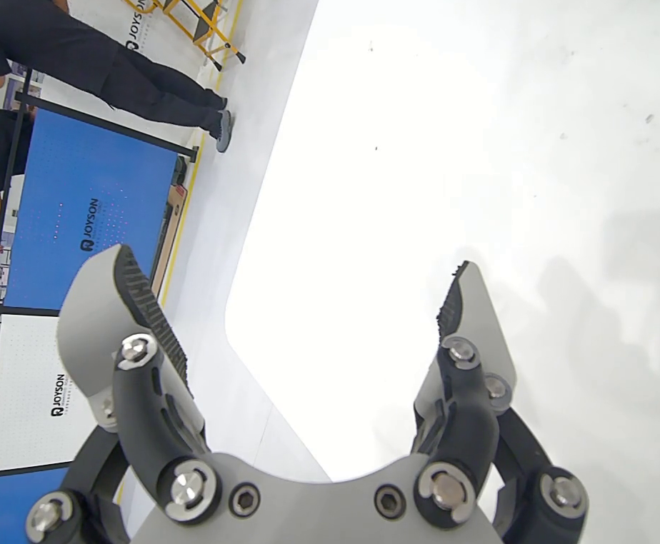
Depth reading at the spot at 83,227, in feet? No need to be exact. 8 ft
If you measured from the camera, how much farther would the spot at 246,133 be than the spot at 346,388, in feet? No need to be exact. 6 ft
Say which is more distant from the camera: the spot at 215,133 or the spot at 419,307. the spot at 215,133
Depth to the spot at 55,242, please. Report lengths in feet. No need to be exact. 7 ft
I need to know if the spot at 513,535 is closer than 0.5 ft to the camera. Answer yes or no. yes
